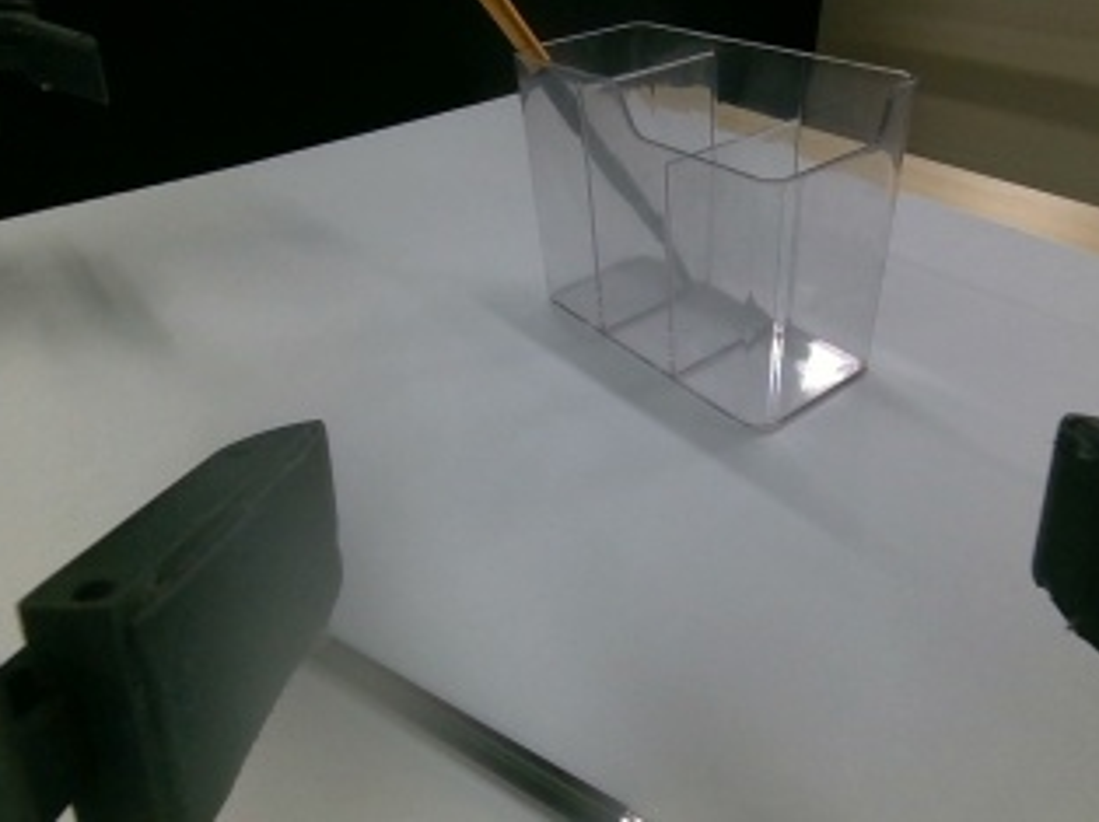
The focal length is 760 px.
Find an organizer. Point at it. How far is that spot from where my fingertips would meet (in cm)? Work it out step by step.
Where the fingertips would meet: pixel (678, 445), depth ≈ 11.2 cm
Organizer: pixel (761, 236), depth ≈ 20.6 cm
Forward = object depth - fingertip depth = 20.6 - 11.2 = 9.4 cm
Right of the fingertips ≈ 3.0 cm
Down from the fingertips ≈ -5.1 cm
Straight-line distance = √(forward² + right² + down²) = √(9.4² + 3.0² + (-5.1)²) = 11.1 cm
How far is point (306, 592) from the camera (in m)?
0.072
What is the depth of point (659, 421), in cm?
25.5
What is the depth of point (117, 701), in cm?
5.0
